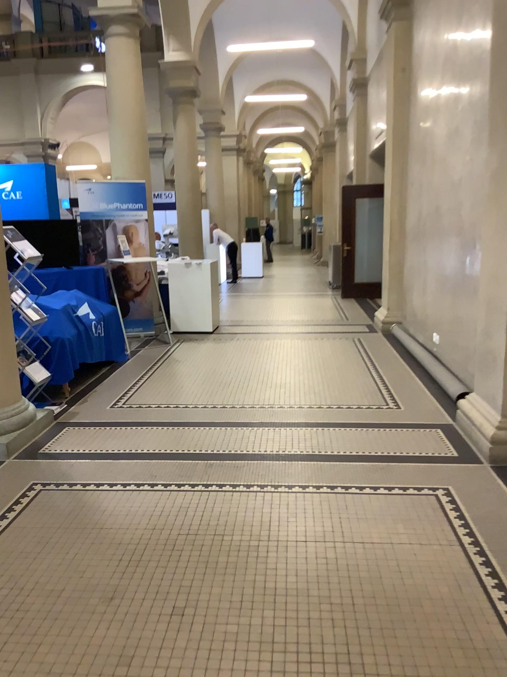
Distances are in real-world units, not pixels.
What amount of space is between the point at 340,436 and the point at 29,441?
214 centimetres

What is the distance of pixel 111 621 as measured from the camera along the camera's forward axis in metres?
2.11

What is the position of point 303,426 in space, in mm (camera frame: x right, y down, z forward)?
(373, 689, 4066)

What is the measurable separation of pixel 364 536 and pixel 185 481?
3.66 feet

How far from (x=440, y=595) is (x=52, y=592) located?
1.56m

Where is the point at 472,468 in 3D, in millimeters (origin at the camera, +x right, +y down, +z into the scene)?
(1309, 813, 3318)

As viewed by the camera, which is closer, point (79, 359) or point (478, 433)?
point (478, 433)

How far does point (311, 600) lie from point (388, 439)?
1747 millimetres

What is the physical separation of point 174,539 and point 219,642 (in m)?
0.69

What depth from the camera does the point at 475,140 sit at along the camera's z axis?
4.41 metres

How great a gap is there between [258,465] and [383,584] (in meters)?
1.29

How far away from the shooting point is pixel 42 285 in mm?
4684

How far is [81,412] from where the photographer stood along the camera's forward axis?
173 inches

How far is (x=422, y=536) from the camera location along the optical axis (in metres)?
2.61

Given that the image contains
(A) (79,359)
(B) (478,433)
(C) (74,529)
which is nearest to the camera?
(C) (74,529)

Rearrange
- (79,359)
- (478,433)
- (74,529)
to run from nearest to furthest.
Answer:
(74,529), (478,433), (79,359)

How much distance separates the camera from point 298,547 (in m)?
2.55

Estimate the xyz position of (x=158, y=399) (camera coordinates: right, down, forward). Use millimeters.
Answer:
(-789, 572, 4688)

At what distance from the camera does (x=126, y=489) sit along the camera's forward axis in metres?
3.15

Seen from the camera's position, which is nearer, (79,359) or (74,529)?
(74,529)

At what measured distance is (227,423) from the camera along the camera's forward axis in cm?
418

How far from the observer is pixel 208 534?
8.77 ft
